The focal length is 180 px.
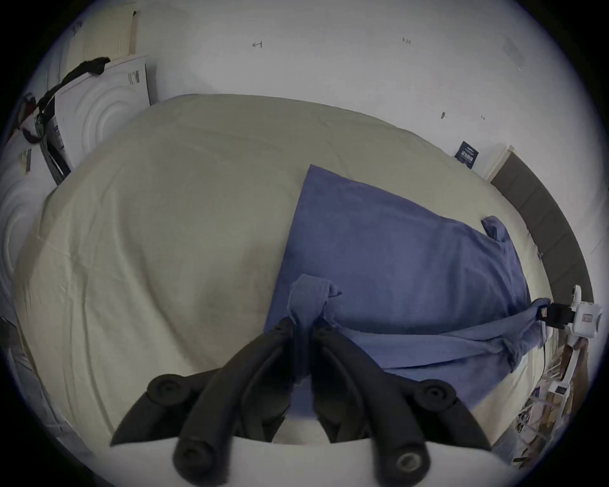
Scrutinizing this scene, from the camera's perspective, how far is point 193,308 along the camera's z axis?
0.12 m

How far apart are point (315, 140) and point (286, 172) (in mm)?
150

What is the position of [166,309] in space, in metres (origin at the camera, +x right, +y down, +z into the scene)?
(-0.116, 0.055, 0.116)

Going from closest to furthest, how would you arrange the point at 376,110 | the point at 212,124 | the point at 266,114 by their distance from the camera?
1. the point at 212,124
2. the point at 266,114
3. the point at 376,110

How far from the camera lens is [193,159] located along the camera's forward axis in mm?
232

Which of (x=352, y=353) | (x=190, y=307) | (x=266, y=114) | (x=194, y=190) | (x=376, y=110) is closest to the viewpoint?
(x=352, y=353)

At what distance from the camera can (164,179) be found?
0.20m

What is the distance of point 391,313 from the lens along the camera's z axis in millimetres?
148

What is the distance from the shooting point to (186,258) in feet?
0.47

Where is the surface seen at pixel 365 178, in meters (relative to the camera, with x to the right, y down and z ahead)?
(0.100, -0.110, 0.276)

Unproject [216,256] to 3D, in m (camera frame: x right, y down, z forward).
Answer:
(-0.081, 0.012, 0.153)

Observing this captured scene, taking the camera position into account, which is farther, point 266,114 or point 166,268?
point 266,114

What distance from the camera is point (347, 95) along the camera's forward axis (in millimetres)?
638

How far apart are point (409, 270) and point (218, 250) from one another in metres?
0.20

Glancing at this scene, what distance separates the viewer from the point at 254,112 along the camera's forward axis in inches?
16.33

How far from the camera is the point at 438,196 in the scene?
0.32 metres

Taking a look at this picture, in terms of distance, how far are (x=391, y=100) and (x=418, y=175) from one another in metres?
0.61

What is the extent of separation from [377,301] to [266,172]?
8.27 inches

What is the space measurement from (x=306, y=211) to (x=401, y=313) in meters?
0.14

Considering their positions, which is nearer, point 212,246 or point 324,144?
point 212,246

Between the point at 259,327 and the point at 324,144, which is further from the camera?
the point at 324,144

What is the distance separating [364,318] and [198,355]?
140mm

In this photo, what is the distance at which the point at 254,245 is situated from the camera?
167 millimetres
